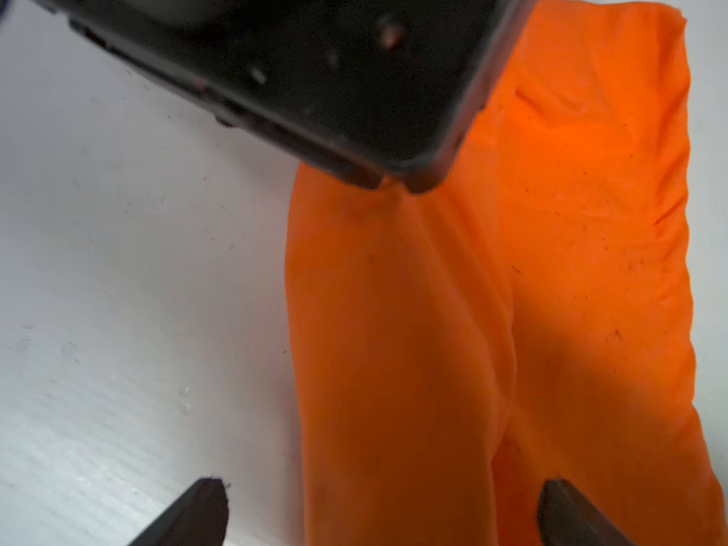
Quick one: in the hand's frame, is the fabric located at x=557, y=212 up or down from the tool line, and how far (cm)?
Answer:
up: 2.4
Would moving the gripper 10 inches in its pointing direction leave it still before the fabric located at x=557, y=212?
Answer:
No
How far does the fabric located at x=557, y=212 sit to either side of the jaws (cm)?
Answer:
right: 9.7
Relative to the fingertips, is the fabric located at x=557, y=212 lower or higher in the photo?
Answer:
Higher
